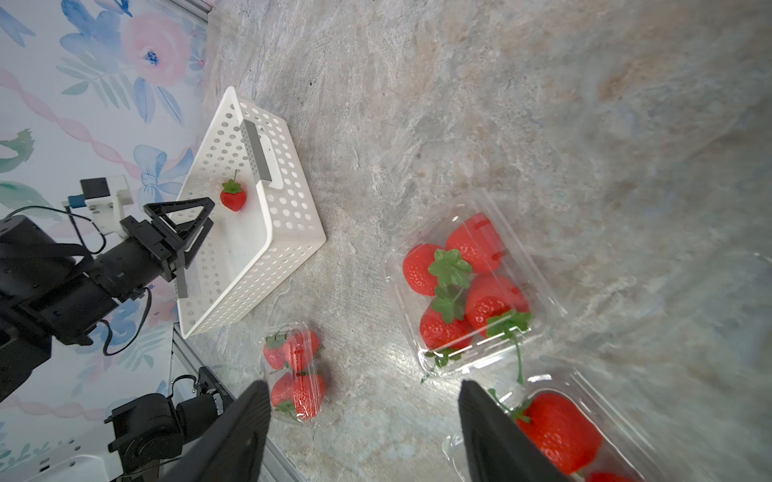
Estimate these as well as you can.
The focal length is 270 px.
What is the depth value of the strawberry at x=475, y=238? 7.1 in.
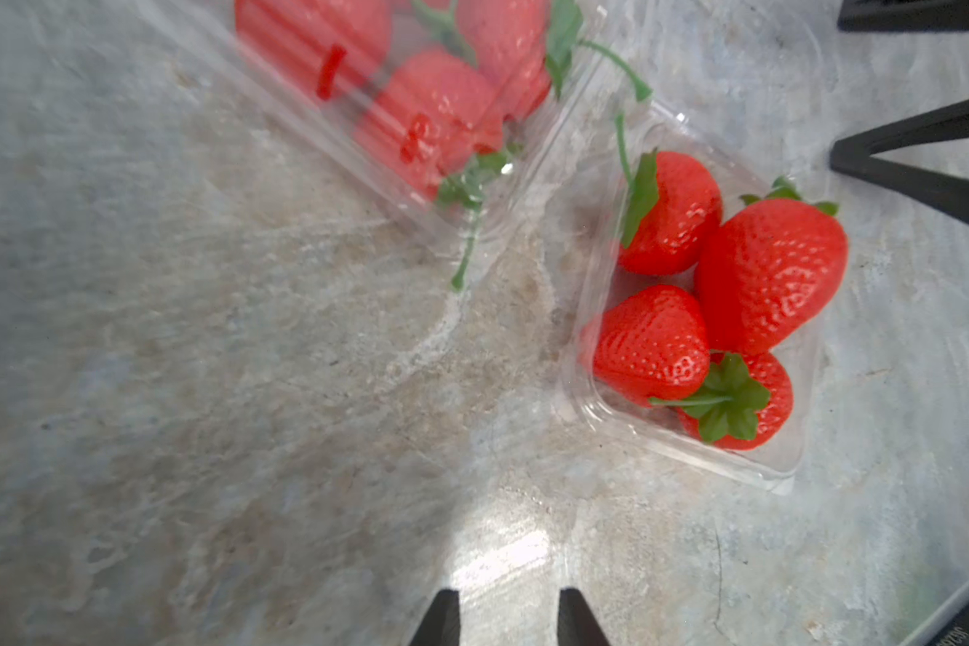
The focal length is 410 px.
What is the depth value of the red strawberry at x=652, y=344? 5.2 in.
